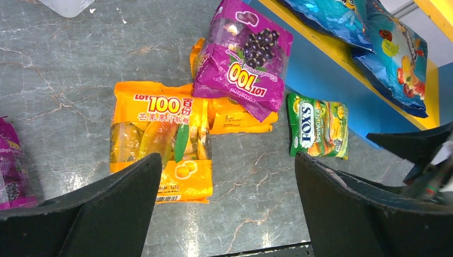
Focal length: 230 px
* **sideways alignment to the orange bag near x=159, y=114:** 9.0cm left
* **sideways move to the purple candy bag near x=242, y=63:** 2.1cm right
* **the green candy bag near x=318, y=116 side relative to gripper (left/right):** right
